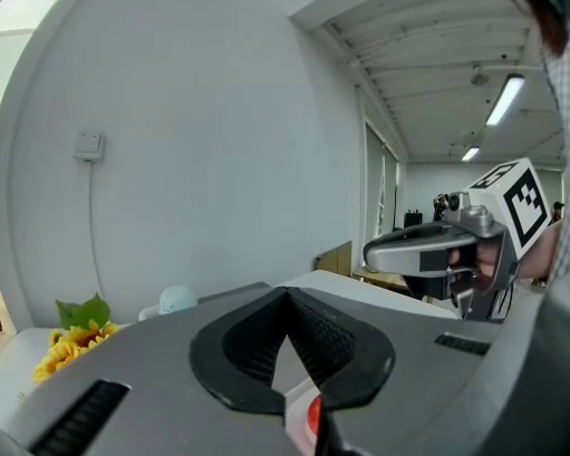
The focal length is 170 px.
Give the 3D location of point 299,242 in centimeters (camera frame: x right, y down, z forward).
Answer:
(8.4, 8.5, 97.5)

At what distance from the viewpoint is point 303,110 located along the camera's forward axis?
84.5cm

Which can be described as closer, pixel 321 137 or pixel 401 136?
pixel 321 137

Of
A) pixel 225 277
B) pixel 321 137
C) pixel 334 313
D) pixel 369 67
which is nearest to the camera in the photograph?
pixel 334 313

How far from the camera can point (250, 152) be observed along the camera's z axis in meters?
0.66

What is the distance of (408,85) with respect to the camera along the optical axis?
4.417 feet

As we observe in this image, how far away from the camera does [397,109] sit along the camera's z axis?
1921 millimetres

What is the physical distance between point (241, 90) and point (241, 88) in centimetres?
1.2

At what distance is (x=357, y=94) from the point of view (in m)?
1.38

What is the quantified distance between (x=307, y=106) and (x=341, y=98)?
0.59 meters

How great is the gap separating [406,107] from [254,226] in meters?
2.84

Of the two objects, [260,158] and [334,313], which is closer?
[334,313]

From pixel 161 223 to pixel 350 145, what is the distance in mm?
1497

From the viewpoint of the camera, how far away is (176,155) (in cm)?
46.0

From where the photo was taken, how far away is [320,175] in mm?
1040

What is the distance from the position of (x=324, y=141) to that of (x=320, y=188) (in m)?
0.33

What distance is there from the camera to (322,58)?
0.92m

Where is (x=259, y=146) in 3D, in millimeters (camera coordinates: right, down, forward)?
(-113, -358, 681)

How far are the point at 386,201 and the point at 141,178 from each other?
12.078 ft

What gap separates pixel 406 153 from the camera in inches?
138.72

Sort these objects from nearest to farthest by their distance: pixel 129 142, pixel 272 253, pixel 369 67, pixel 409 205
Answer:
pixel 129 142 < pixel 272 253 < pixel 369 67 < pixel 409 205

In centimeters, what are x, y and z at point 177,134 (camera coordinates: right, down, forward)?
(-35.5, -30.3, 44.5)

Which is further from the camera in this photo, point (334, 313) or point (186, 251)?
point (186, 251)
